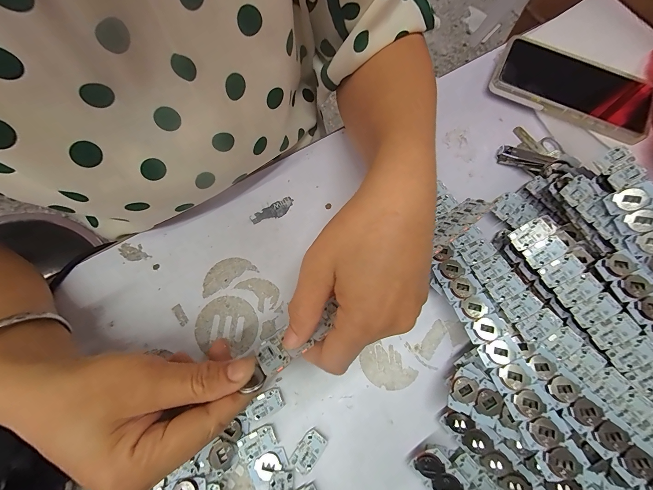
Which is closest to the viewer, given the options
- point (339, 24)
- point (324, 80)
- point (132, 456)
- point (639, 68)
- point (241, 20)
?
point (132, 456)

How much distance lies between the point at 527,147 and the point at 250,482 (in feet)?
1.348

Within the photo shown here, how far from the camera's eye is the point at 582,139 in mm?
310

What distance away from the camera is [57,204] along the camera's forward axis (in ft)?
0.652

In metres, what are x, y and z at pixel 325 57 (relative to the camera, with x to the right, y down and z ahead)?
(-0.001, -0.176, 0.268)

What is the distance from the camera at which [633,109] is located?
0.309 meters

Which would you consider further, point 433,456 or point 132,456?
point 433,456

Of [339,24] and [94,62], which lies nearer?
[94,62]

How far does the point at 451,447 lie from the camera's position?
232mm

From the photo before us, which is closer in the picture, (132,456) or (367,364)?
(132,456)

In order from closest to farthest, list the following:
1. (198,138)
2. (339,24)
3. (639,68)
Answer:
(198,138), (339,24), (639,68)

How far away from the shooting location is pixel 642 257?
0.221 metres

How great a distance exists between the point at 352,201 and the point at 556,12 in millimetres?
555

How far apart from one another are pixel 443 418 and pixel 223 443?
0.175m

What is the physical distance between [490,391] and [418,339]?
64mm

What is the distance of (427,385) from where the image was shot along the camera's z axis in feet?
0.804

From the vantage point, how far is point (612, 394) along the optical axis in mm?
207

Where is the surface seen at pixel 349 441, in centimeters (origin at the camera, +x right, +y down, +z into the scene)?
(1.9, 16.0, 23.2)

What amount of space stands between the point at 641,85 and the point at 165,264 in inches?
20.95

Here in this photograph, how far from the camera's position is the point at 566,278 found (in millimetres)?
227

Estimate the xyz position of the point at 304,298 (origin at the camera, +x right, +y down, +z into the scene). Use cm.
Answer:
(-1.3, 3.2, 17.1)

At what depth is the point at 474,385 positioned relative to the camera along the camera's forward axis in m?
0.214

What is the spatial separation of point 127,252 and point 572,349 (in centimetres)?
39.0
